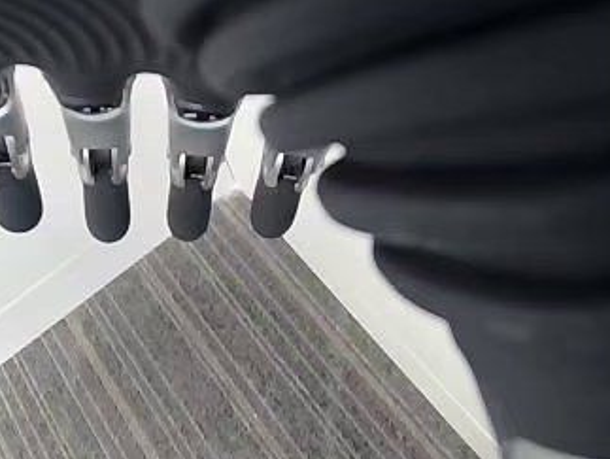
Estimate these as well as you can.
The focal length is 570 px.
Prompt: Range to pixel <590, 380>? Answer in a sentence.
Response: Pixel <590, 380> lies at roughly 0.093 m from the camera.

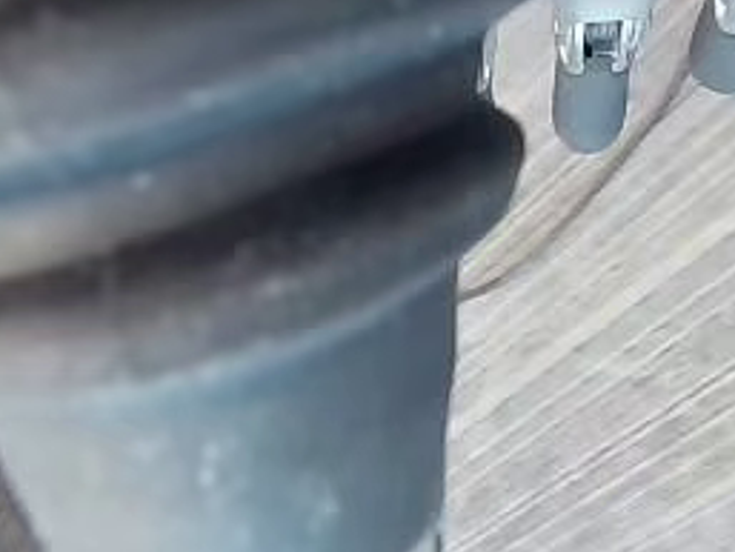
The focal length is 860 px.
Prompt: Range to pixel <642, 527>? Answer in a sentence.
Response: Pixel <642, 527> lies at roughly 0.732 m from the camera.

